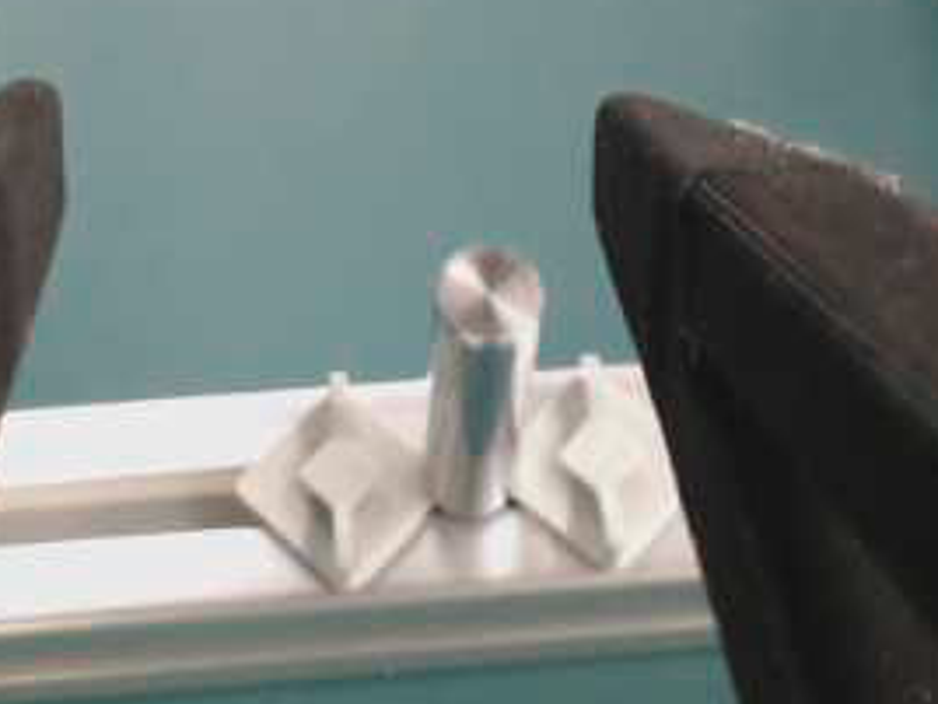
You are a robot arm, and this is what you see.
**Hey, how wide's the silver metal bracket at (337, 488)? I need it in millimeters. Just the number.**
21

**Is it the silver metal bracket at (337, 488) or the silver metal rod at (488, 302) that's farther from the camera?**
silver metal bracket

